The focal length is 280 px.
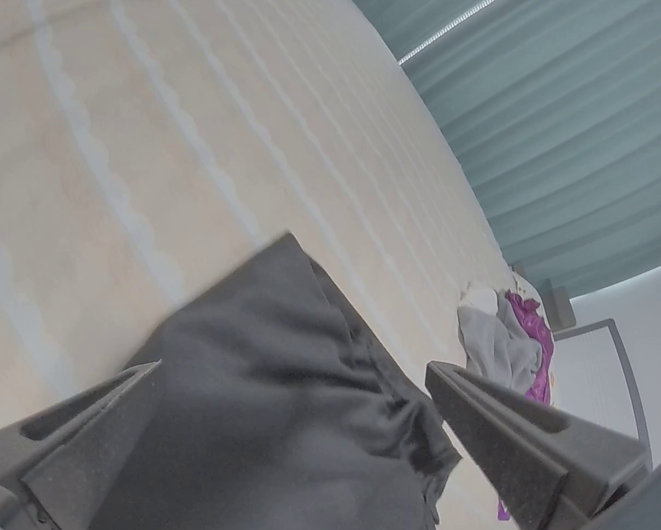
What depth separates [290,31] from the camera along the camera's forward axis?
0.365 m

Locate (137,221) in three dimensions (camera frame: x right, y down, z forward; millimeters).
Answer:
(-111, -23, 140)

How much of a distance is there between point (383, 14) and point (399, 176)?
1.368 m

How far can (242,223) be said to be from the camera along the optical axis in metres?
0.201

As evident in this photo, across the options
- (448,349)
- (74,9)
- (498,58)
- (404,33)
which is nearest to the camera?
(74,9)

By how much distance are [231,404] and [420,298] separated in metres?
0.305

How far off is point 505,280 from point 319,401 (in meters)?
1.161

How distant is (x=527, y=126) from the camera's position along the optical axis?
1187 millimetres

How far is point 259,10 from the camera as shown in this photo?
31.6 cm

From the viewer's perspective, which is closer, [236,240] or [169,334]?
[169,334]

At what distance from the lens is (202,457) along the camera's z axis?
12.4 cm

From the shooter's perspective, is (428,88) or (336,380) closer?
(336,380)

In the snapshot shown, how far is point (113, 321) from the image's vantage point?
11.8 cm

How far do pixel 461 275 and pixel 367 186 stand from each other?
1.119 ft

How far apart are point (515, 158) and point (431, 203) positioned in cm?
113.0

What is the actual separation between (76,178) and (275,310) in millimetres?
147

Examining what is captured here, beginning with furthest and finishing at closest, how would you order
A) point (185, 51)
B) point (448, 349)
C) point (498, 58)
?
point (498, 58) → point (448, 349) → point (185, 51)

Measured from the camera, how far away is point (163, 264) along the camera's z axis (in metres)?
0.146

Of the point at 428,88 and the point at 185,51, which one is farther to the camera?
the point at 428,88

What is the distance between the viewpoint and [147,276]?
137mm

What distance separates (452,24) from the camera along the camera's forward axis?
1068 millimetres

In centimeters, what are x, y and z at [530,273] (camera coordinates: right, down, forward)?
(126.6, 7.9, 161.3)

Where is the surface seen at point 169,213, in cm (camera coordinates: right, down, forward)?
(-10.1, -3.1, 15.8)
